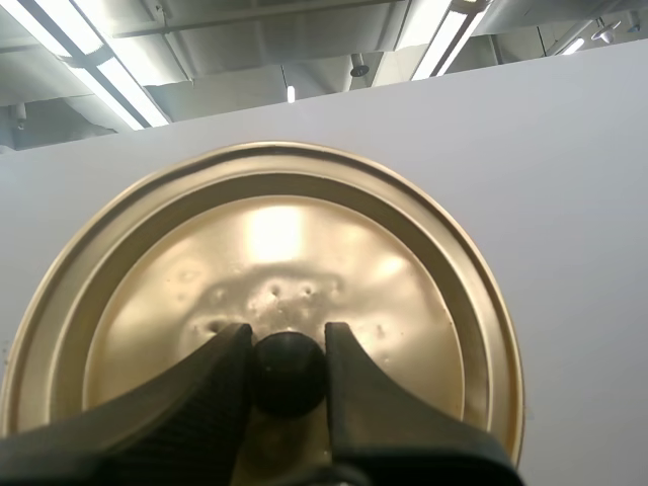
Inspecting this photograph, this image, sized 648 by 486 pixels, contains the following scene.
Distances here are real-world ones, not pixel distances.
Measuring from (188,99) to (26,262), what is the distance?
275.6cm

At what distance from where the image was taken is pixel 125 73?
7.258 feet

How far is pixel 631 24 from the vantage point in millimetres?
2782

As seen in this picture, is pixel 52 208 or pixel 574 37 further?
pixel 574 37

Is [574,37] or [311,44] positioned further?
[574,37]

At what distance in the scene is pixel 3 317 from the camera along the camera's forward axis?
0.37 metres

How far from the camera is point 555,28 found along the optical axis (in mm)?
3024

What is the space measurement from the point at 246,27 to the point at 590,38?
96.14 inches

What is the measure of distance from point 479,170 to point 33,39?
2560 mm

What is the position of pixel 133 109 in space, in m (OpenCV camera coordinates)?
(-1.265, -0.846, 2.497)

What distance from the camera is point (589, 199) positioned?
16.34 inches

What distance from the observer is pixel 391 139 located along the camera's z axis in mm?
444

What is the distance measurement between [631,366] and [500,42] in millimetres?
3928

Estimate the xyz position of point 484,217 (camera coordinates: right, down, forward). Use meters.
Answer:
(0.158, -0.026, 0.406)

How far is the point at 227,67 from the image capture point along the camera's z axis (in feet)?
7.92

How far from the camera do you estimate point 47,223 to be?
1.321 feet

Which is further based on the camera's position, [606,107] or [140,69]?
[140,69]
